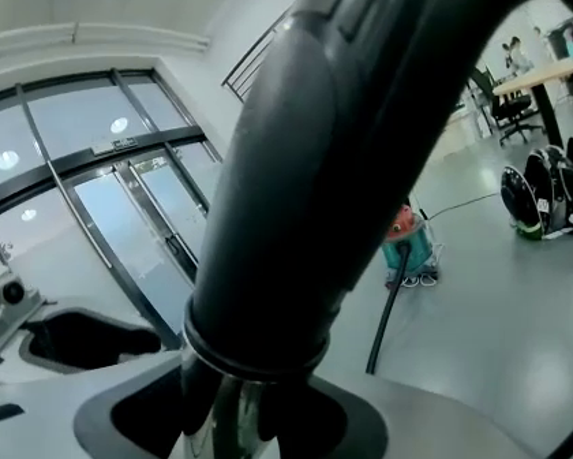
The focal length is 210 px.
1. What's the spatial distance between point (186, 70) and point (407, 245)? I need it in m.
4.93
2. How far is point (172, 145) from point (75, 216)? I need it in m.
1.93
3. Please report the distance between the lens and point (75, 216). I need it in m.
1.52
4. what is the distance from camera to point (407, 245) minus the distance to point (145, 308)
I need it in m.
-0.61
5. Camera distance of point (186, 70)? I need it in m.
3.50
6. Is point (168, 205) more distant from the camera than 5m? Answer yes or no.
No.
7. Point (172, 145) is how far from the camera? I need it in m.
2.95
